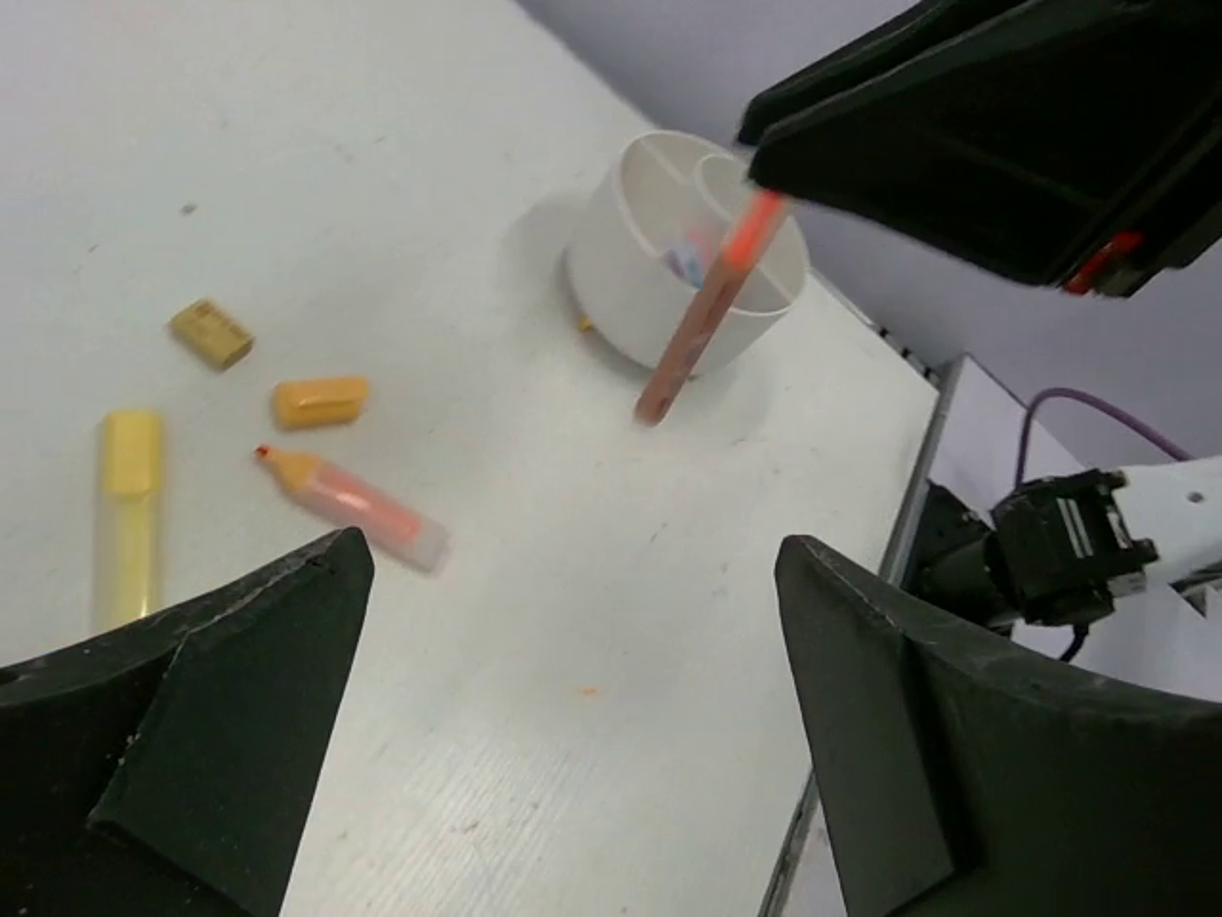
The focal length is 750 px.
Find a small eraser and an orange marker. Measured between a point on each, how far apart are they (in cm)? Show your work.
Small eraser: pixel (201, 325), depth ~ 37.4 cm
Orange marker: pixel (325, 488), depth ~ 36.9 cm
Offset in the image plane ~ 10.4 cm
Depth offset = 37.4 - 36.9 = 0.5 cm
Distance = sqrt(offset in the image plane**2 + depth offset**2) = sqrt(10.4**2 + 0.5**2) = 10.4 cm
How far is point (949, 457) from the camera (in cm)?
64.4
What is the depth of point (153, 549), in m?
0.323
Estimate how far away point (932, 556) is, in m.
0.563
